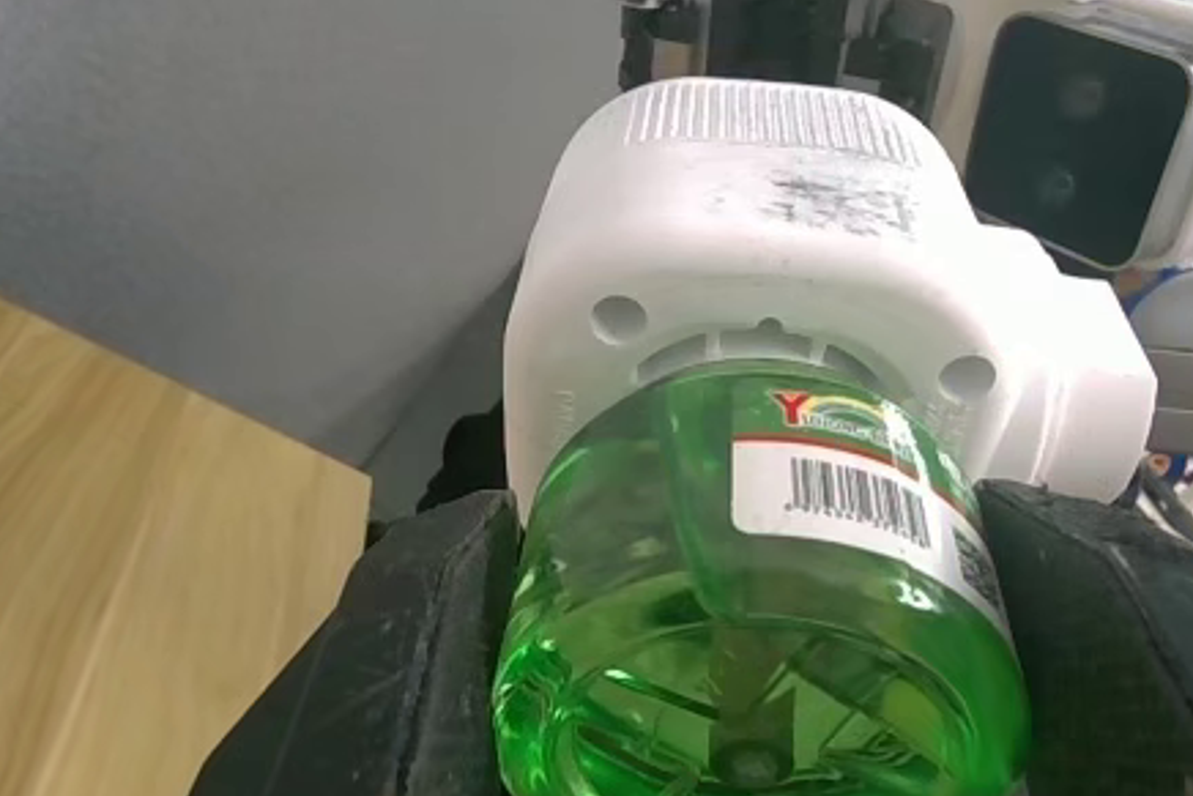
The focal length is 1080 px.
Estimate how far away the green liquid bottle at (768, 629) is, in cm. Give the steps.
Real size ≈ 3.8 cm
Edge pixels: (507, 629), (1002, 629)
Size in pixels = 1002 - 507 = 495 px
Depth = focal length × real size / size in pixels = 1080 × 3.8 / 495 = 8.3 cm
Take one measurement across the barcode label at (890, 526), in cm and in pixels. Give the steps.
Real size ≈ 2.3 cm
Edge pixels: (735, 465), (992, 567)
Size in pixels = √((992 - 735)² + (567 - 465)²) = 277 px
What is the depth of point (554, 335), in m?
0.104
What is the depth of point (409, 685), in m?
0.067
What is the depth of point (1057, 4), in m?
0.197
